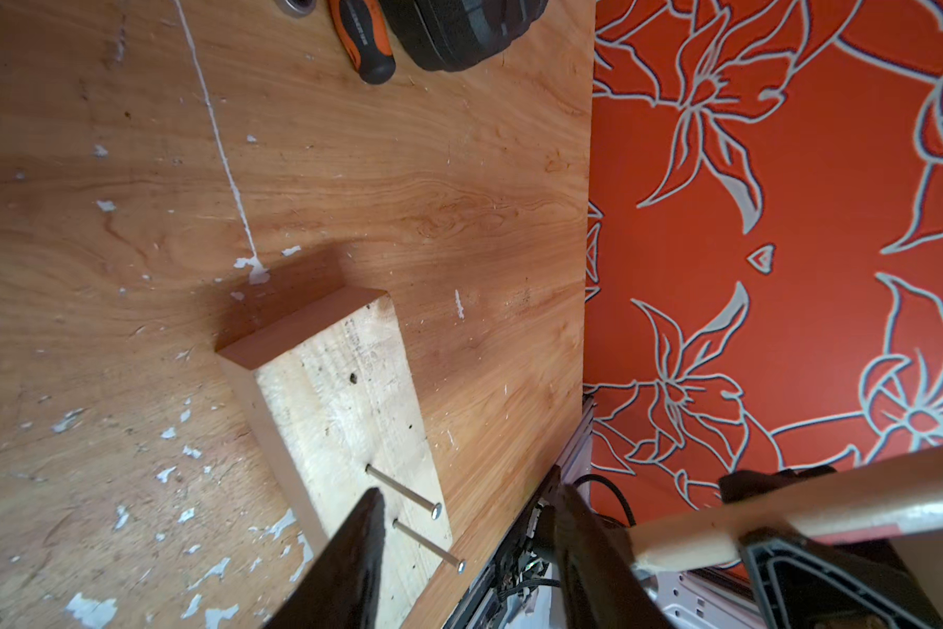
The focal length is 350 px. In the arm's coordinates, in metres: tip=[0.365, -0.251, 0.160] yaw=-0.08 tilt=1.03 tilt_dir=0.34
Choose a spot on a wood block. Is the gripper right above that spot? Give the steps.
Wood block: pixel (319, 376)
Where the gripper would land: (271, 414)
Offset right in the picture ≈ 0.022 m
Offset up in the picture ≈ 0.011 m
Picture right, in the arm's axes = (cos(yaw), sin(yaw)) = (cos(-0.08), sin(-0.08)) = (0.997, -0.080)
Picture up, in the arm's axes = (-sin(yaw), cos(yaw)) = (0.080, 0.997)
Move = offset right × picture right + offset up × picture up = 0.022 × (0.997, -0.080) + 0.011 × (0.080, 0.997) = (0.023, 0.009) m
Target = tip + move = (0.365, -0.251) + (0.023, 0.009) = (0.388, -0.242) m
Length of the move = √(0.023² + 0.009²) = 0.025 m
Lined up (within 0.02 m)? 0.025 ≥ 0.02, so no
